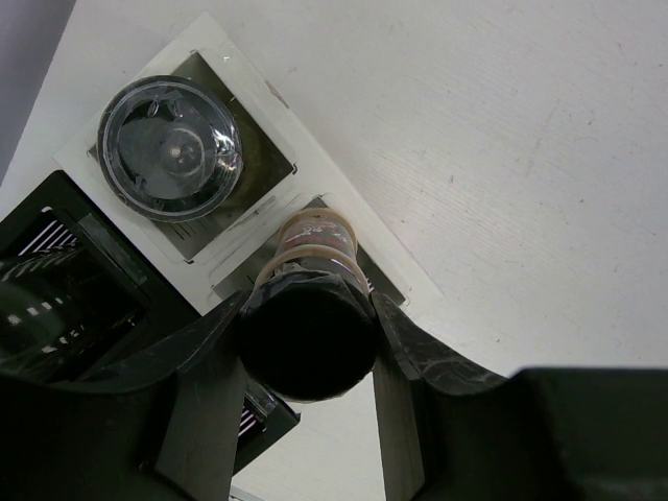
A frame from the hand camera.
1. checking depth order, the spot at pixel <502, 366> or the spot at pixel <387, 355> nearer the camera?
the spot at pixel <387, 355>
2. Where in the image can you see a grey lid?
<170, 148>
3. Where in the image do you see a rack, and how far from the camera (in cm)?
<266, 104>, 20.1 cm
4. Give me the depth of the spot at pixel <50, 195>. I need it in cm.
20.8 cm
